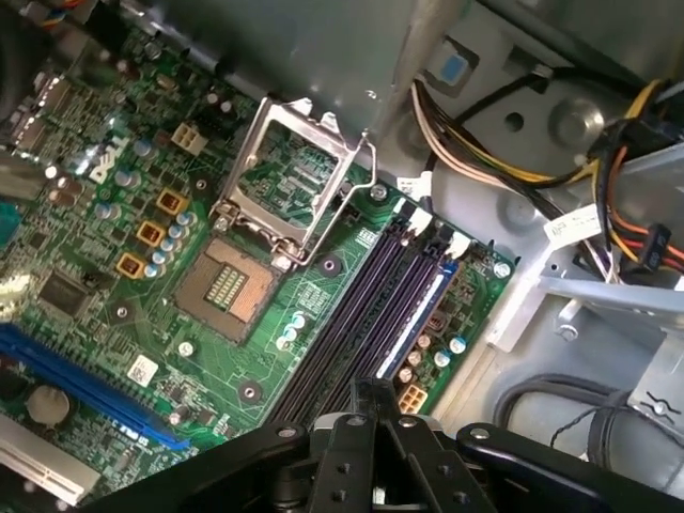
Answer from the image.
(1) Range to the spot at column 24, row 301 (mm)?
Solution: About 210 millimetres.
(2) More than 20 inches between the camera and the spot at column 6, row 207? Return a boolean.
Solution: false
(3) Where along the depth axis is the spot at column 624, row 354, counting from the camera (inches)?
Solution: Maybe 8.8 inches.
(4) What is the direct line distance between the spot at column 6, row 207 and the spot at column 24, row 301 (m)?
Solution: Around 0.047 metres, point to point.
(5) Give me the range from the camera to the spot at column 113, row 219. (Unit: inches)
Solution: I'd say 8.2 inches.
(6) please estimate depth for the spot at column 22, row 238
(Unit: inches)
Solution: Maybe 8.3 inches.
